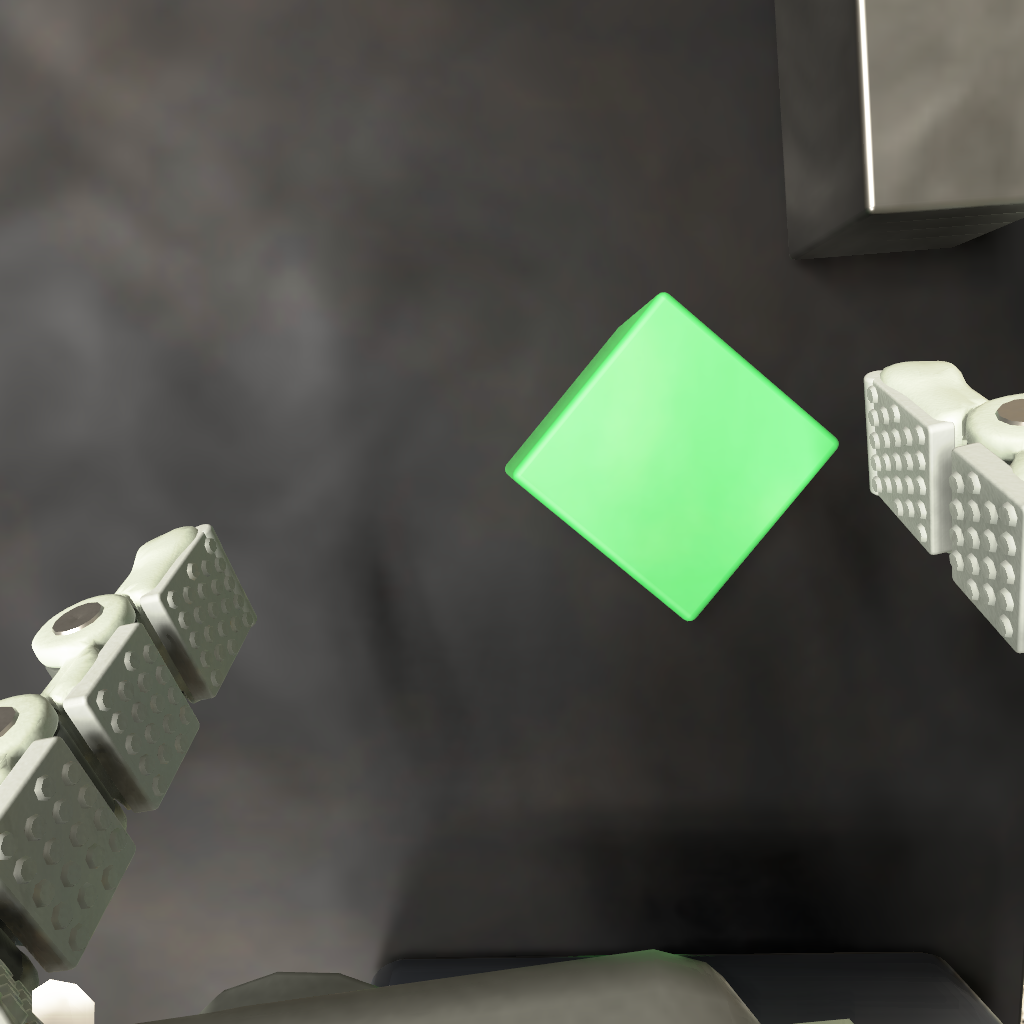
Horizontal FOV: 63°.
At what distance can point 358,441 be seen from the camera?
0.788 ft

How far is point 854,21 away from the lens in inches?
7.48

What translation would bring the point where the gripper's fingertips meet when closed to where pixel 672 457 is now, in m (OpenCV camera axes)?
(0.033, -0.011, 0.040)

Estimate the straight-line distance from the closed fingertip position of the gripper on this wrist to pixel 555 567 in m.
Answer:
0.098

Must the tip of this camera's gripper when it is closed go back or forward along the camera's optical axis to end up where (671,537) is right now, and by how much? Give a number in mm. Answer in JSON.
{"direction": "forward", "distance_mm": 41}

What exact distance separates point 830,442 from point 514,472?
7.3 cm

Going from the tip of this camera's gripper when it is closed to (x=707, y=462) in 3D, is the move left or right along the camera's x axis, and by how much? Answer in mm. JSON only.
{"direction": "right", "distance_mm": 41}

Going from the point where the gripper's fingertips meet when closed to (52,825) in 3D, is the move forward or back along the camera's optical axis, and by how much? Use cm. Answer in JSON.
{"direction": "back", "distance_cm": 4.9}

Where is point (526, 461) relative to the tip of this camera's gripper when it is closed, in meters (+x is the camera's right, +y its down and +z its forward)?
(-0.001, -0.010, 0.039)

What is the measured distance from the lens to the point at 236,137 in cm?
23.2

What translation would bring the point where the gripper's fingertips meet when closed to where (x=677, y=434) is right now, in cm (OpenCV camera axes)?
(3.4, -1.6, 3.9)

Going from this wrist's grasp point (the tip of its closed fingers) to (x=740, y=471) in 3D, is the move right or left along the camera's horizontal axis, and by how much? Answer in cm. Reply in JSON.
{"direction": "right", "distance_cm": 4.8}

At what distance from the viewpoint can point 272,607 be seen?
0.243 metres

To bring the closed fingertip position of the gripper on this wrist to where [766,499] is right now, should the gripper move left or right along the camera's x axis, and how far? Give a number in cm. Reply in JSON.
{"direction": "right", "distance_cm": 5.4}

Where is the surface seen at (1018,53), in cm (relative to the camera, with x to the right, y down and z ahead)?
(11.6, -10.5, 19.0)

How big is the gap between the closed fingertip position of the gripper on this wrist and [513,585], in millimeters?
99

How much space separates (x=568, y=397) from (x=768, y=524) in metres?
0.057

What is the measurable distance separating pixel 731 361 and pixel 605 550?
0.169 feet

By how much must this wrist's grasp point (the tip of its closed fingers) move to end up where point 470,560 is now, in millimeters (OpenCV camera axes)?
(-16, 16, 95)

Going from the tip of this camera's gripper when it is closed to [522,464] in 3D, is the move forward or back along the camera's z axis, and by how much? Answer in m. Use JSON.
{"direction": "forward", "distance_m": 0.039}
